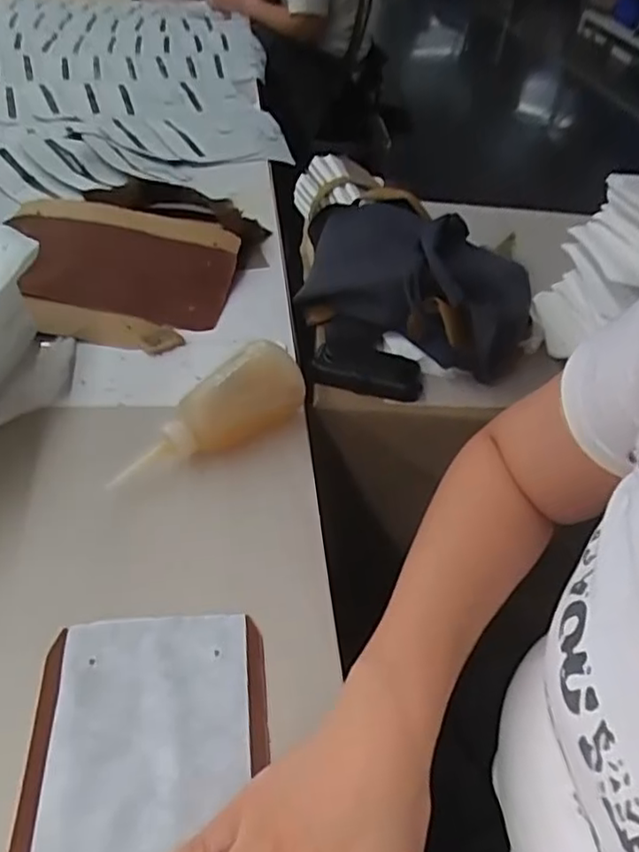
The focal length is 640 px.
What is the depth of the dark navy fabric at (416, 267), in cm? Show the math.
Edges: (316, 241), (530, 325)
Real size ≈ 22.5 cm
Size in the image = √((530 − 316)² + (325 − 241)²) = 230 px
Distance from the camera = focal length × real size / size in the image = 640 × 22.5 / 230 = 62.6 cm
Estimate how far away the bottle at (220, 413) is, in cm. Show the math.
Edges: (111, 487), (284, 347)
Real size ≈ 17.2 cm
Size in the image = √((284 − 111)² + (487 − 347)²) = 223 px
Distance from the camera = focal length × real size / size in the image = 640 × 17.2 / 223 = 49.4 cm
